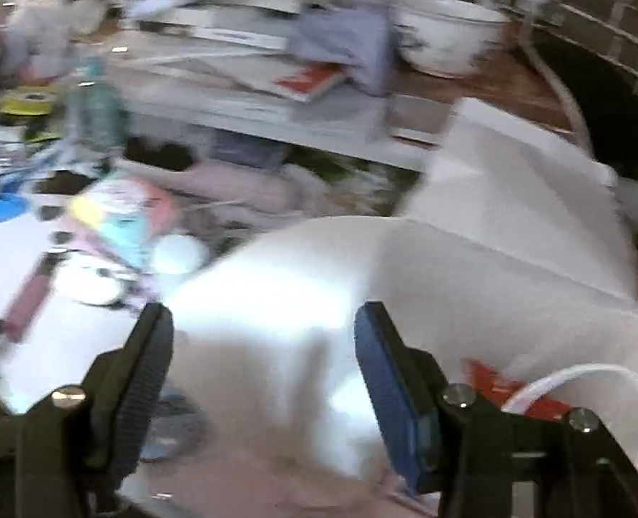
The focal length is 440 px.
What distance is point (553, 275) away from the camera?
207 millimetres

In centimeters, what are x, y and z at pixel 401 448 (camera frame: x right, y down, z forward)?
(1.8, 3.9, 8.3)

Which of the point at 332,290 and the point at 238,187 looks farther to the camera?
the point at 238,187

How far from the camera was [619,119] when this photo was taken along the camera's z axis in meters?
0.369

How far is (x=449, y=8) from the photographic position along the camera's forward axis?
377mm

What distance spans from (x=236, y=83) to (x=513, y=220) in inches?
12.16

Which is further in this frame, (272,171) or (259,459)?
(272,171)

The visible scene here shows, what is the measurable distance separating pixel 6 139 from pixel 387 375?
1.734ft

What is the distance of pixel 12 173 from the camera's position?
1.281 feet

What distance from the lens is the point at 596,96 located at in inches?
14.10

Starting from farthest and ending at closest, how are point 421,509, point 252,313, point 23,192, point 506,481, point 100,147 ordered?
point 100,147
point 23,192
point 421,509
point 252,313
point 506,481

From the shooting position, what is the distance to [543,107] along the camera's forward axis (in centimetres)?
33.3

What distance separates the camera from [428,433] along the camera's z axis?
79 mm

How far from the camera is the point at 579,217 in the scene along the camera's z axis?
0.756 feet

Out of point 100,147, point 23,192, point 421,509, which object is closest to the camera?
point 421,509

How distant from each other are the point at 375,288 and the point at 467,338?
0.075 m

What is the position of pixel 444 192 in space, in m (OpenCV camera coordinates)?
(0.071, -0.035, 0.237)

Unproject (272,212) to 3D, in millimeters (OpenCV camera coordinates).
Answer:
(-44, -44, 411)

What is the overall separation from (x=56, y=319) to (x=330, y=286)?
0.793 feet

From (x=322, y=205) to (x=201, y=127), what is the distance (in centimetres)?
15.8

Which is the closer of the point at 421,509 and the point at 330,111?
the point at 421,509

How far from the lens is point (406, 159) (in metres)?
0.370

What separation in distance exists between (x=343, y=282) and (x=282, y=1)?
1.203 feet
